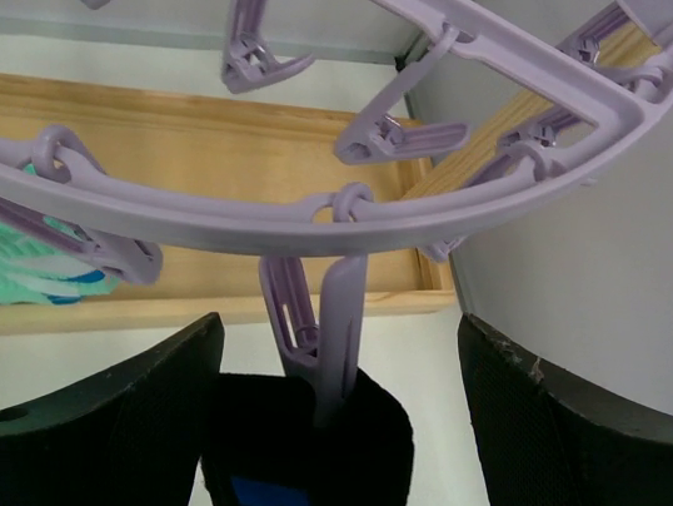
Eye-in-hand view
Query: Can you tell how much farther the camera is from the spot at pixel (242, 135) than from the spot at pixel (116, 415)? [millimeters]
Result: 494 mm behind.
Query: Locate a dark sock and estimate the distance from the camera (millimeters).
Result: (307, 464), 131 mm
